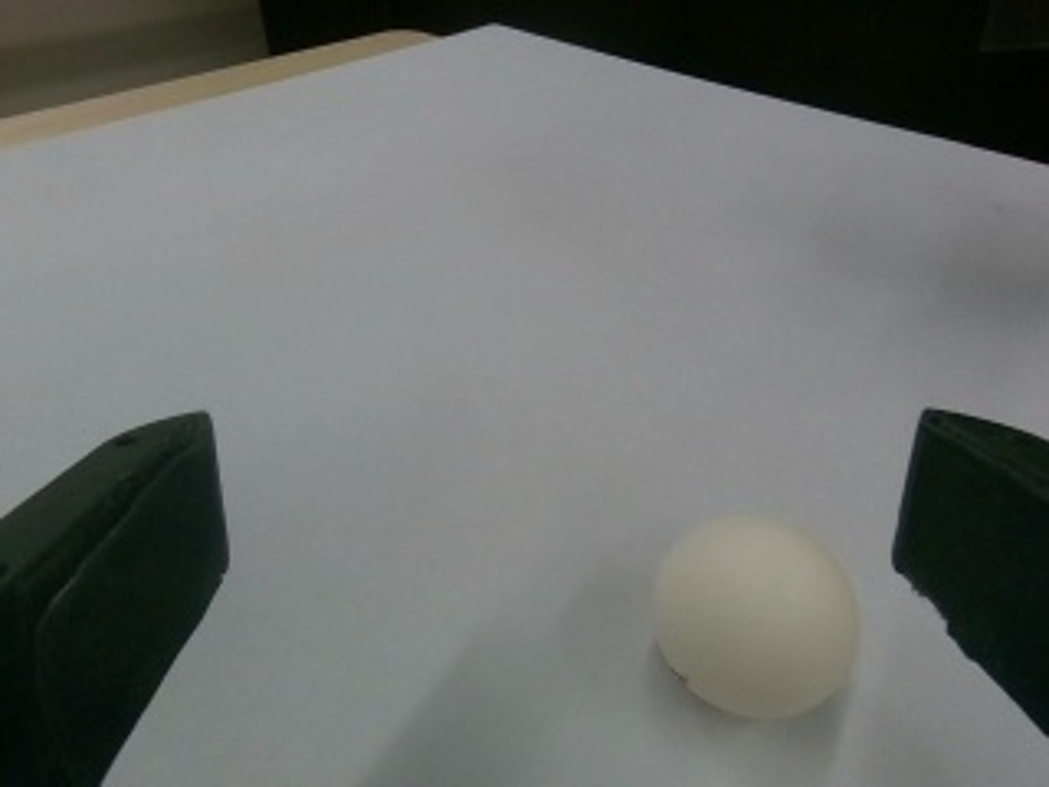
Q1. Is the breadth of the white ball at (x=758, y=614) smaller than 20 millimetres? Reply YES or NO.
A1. NO

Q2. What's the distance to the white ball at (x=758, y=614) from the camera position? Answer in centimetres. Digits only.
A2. 13.7

